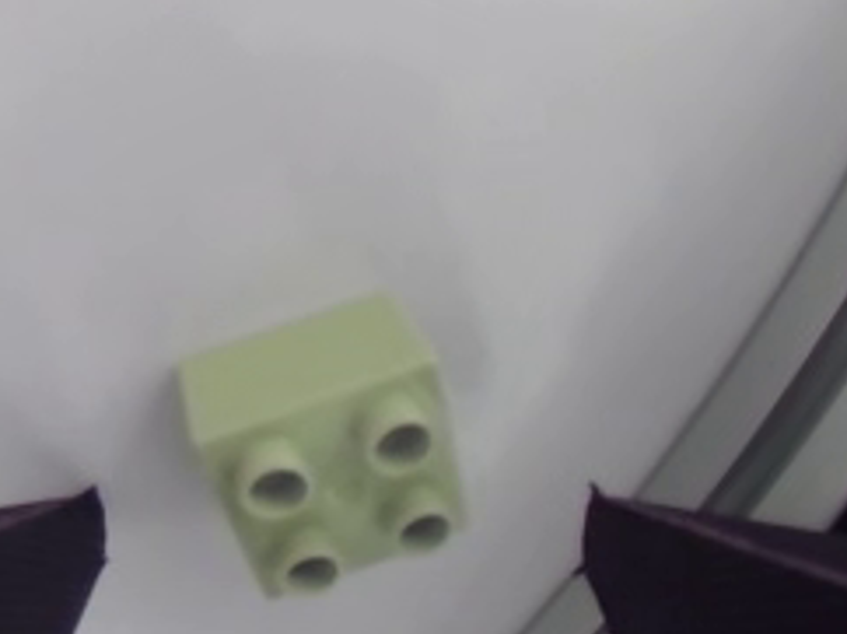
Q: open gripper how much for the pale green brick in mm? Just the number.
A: 30
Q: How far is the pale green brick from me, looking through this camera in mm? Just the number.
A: 96
